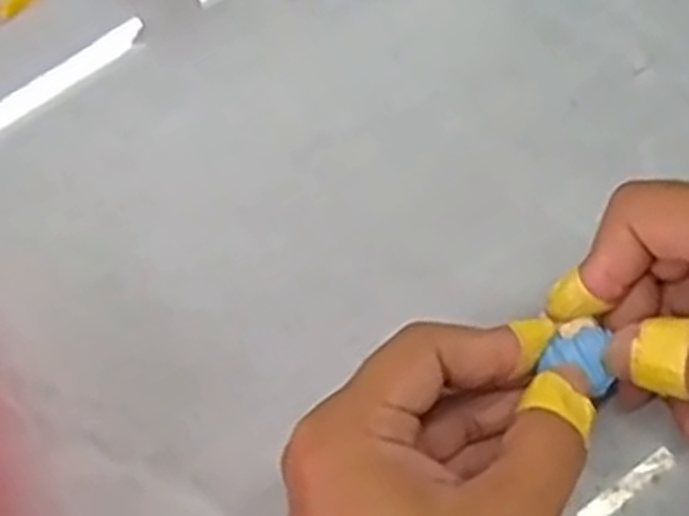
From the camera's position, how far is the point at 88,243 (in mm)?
409

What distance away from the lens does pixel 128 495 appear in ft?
1.248

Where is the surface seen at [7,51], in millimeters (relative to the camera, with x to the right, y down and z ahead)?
(-129, -80, 447)

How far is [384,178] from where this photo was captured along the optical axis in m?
0.406

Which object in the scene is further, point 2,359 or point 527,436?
point 2,359

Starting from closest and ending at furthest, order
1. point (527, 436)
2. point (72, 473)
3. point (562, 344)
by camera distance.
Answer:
point (527, 436), point (562, 344), point (72, 473)

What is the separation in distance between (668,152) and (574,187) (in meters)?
0.038

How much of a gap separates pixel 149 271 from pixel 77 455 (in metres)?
0.069

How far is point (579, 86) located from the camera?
1.331 ft

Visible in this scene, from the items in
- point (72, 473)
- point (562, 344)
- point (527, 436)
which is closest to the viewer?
point (527, 436)

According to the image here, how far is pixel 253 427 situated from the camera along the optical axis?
38.3 cm

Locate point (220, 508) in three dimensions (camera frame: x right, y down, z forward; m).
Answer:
(-0.041, 0.085, 0.375)

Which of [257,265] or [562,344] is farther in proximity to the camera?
[257,265]

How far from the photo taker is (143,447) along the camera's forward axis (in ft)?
1.263

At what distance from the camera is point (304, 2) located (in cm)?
43.3

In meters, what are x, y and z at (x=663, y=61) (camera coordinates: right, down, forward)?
(0.123, -0.076, 0.406)

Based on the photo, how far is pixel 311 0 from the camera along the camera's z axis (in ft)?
1.420

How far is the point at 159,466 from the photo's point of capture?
38.2cm

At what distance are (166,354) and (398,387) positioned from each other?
4.48 inches

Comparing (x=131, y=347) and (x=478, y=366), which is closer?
(x=478, y=366)

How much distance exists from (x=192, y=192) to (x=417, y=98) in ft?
0.298

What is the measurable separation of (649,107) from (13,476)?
0.262 meters

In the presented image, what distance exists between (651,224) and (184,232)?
175 mm
